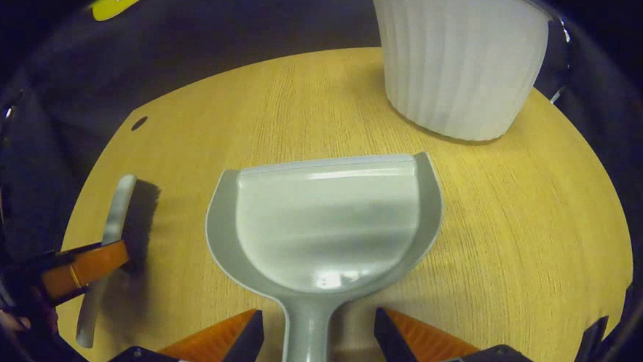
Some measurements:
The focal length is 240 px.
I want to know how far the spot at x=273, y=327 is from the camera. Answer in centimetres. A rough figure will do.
Roughly 16 centimetres from the viewpoint.

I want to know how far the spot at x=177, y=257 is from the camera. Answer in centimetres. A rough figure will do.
Roughly 21 centimetres from the viewpoint.

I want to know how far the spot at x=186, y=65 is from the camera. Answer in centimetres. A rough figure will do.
Roughly 41 centimetres from the viewpoint.

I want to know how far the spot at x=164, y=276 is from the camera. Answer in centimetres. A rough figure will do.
Roughly 20 centimetres from the viewpoint.

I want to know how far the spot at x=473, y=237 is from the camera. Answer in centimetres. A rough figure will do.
Roughly 18 centimetres from the viewpoint.

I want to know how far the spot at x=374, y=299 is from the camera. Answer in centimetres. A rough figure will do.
Roughly 16 centimetres from the viewpoint.

